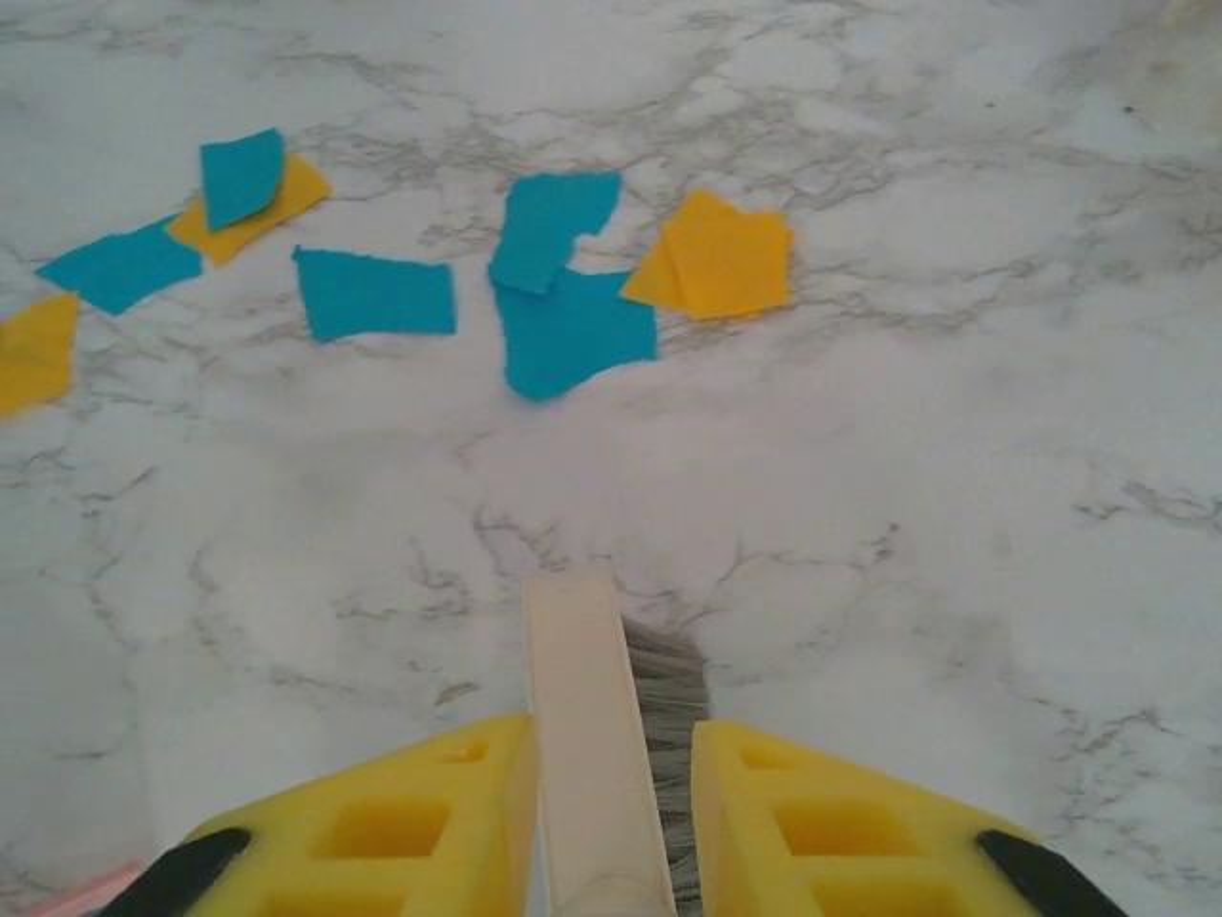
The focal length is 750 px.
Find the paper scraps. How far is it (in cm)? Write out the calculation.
Pixel: (375, 295)
Opposite edges: (302, 294), (453, 286)
Apparent span = √((453 − 302)² + (294 − 286)²) = 151 px
Actual span ≈ 6.4 cm
Depth = focal length × actual span ÷ apparent span = 750 × 6.4 ÷ 151 = 31.8 cm
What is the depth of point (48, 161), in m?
0.356
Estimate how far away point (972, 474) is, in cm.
26.6
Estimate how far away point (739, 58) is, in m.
0.365
